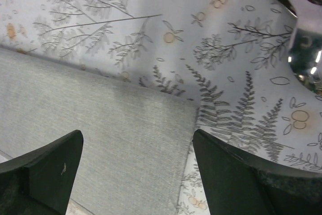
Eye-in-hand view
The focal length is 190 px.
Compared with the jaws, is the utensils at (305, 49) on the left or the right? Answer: right
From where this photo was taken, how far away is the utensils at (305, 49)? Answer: 4.5 in
